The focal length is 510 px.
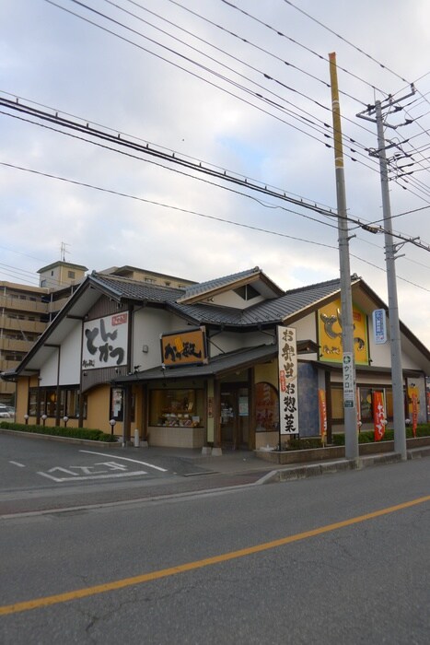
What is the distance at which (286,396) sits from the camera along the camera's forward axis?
15016mm

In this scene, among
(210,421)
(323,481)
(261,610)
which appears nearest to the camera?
(261,610)

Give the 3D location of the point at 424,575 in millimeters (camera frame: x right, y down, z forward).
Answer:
(1996, 2413, 4844)

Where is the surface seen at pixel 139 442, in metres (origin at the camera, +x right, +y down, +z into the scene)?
(-2.73, 4.35, 18.36)

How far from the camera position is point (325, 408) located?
58.1 ft

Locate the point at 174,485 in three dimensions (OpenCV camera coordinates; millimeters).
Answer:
(-897, 3599, 11234)

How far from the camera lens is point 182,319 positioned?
19516mm

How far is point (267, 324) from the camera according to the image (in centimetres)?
1827

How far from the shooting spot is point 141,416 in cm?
1881

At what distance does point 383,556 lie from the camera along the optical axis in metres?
5.46

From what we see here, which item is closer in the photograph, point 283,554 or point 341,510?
point 283,554

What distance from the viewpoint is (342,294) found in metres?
14.9

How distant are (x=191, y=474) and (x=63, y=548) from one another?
6.92m

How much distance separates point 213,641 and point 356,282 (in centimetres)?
1908

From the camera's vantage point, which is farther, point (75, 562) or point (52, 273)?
point (52, 273)

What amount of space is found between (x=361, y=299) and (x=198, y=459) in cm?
1175

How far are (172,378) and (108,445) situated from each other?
4.08 m

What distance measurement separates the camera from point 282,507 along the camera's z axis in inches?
329

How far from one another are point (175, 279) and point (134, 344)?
52.3m

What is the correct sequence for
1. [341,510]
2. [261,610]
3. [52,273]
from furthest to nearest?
[52,273]
[341,510]
[261,610]

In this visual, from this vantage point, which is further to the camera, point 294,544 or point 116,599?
point 294,544

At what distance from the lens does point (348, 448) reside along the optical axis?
1450 cm

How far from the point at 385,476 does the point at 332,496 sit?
11.4 ft
